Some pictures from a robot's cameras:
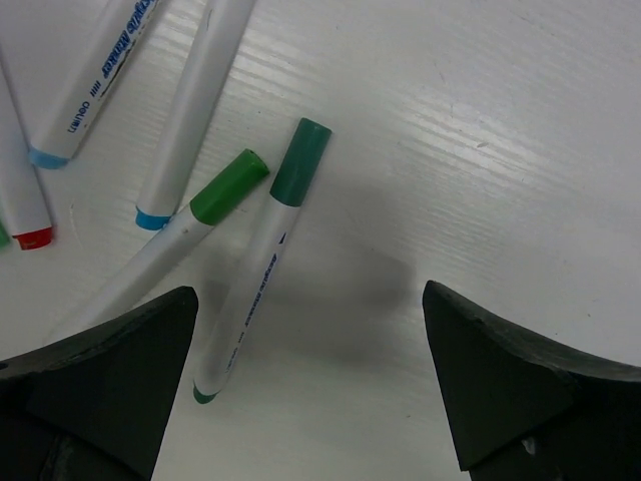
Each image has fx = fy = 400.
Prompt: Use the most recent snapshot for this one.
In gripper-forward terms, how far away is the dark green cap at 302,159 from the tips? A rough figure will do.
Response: 3 centimetres.

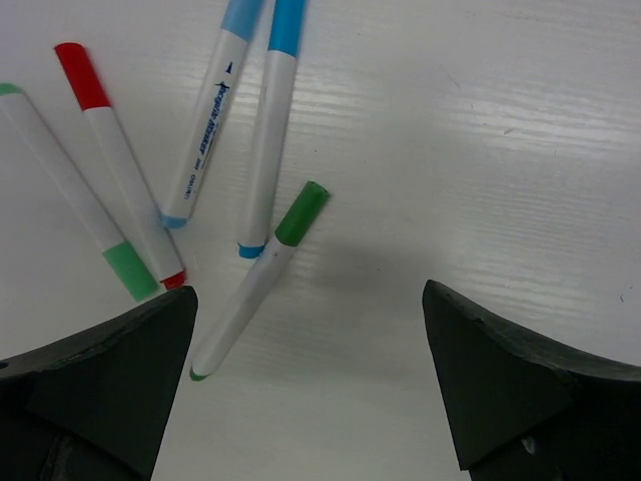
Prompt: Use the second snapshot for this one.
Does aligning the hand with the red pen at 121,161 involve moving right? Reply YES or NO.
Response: NO.

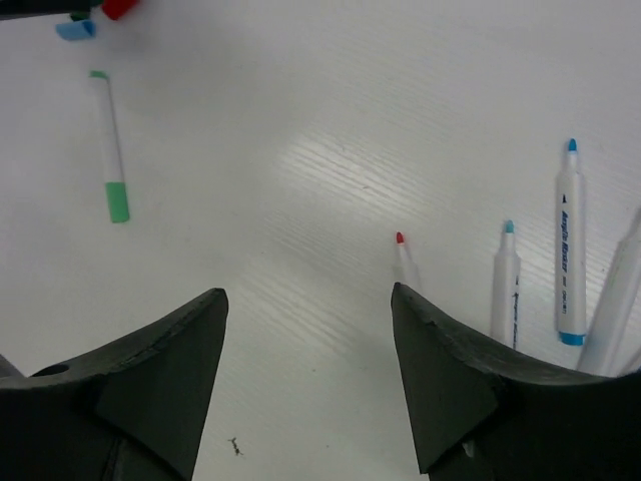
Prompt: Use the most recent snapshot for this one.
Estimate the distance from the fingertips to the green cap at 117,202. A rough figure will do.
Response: 22 centimetres.

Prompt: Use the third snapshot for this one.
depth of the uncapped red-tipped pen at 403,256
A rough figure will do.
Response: 24 centimetres.

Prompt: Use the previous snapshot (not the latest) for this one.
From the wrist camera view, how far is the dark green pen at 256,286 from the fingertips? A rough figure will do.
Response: 6 centimetres.

